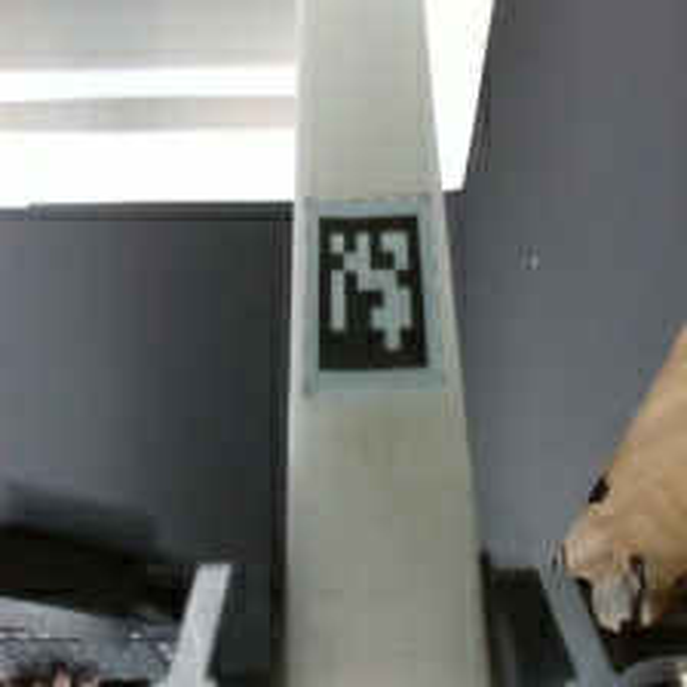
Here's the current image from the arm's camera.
(1) Range to point (139, 648)?
A: 51 centimetres
B: 29 centimetres
Solution: A
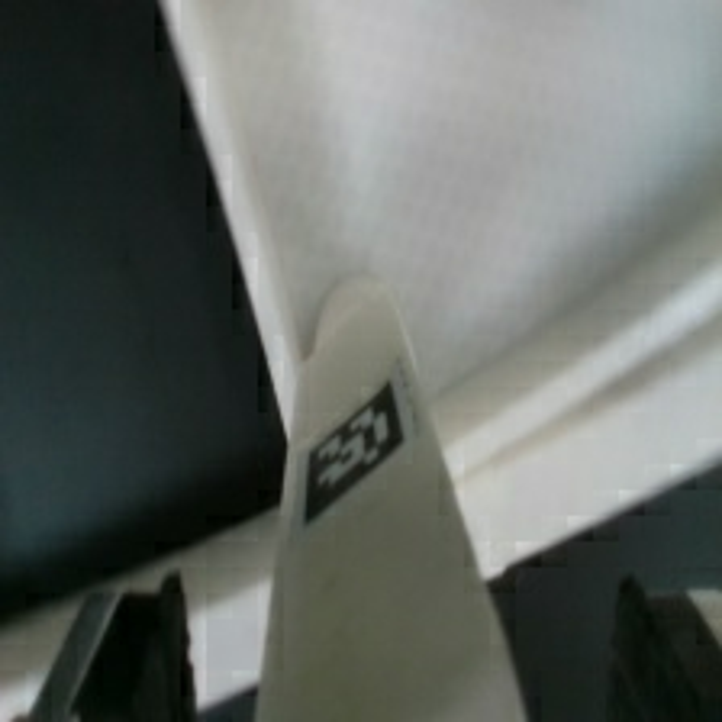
(2) Range to point (317, 165)?
A: 8 centimetres
B: 12 centimetres
C: 17 centimetres
D: 25 centimetres
Solution: C
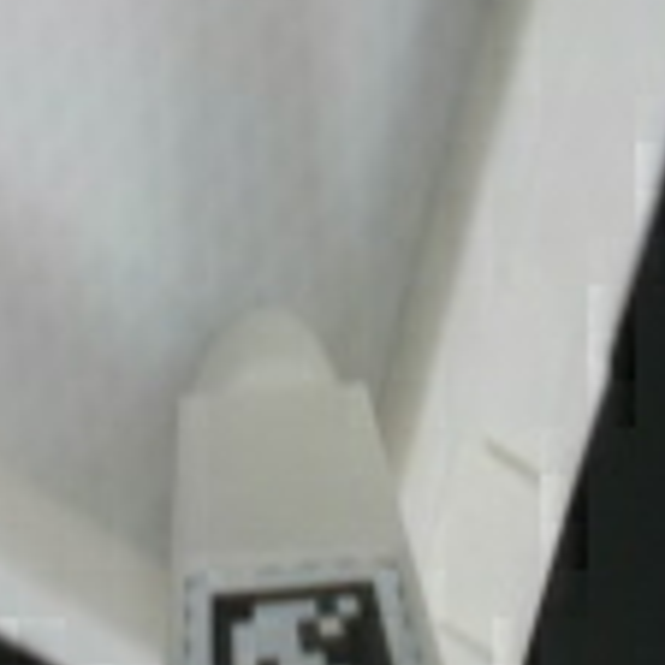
(3) Range to point (169, 501)?
A: 18 centimetres
B: 9 centimetres
Solution: A
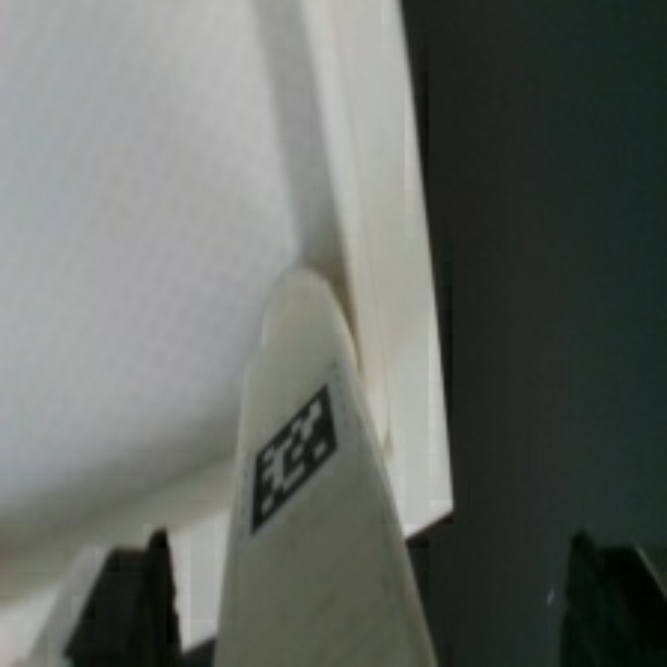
(4) Range to point (498, 570)?
A: 22 centimetres
B: 62 centimetres
C: 104 centimetres
D: 37 centimetres
Solution: A
